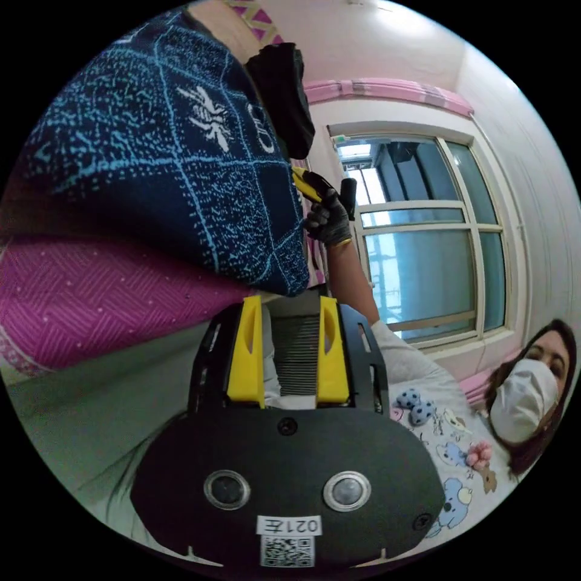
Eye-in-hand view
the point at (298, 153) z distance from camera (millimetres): 465
